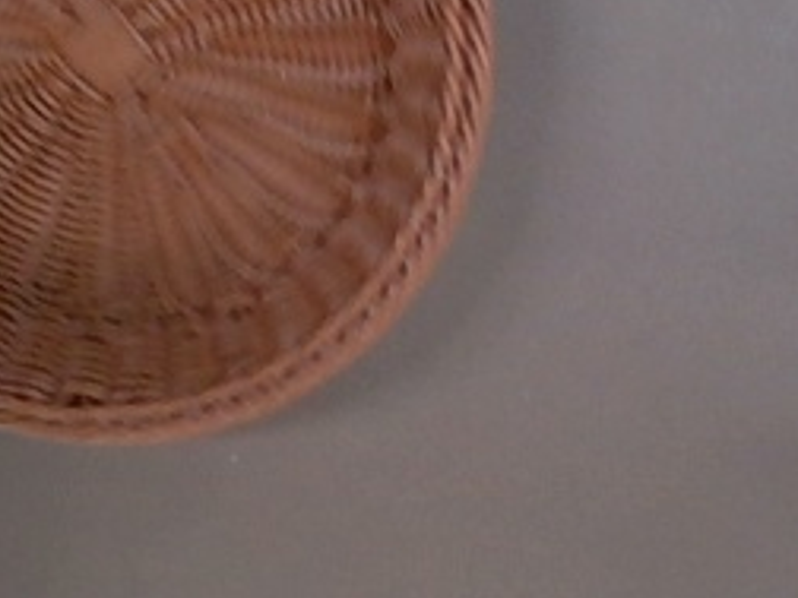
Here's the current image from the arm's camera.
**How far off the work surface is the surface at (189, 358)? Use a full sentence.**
The surface at (189, 358) is 3.2 cm above the work surface.

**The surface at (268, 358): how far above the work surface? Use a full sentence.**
Measured up from the work surface, the surface at (268, 358) is at 4.6 cm.

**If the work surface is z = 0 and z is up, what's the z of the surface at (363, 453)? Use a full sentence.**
The surface at (363, 453) is 0.0 cm above the work surface.

